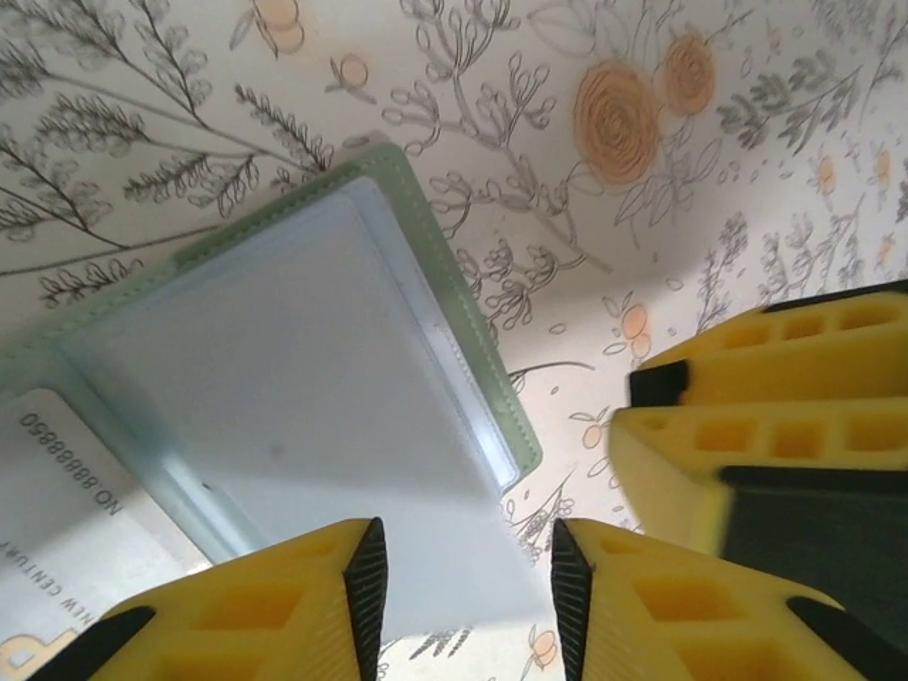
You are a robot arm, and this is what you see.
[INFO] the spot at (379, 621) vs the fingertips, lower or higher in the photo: lower
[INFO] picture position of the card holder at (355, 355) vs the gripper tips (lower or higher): higher
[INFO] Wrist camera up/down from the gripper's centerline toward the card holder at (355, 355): up
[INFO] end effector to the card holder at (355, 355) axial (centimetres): 4.8
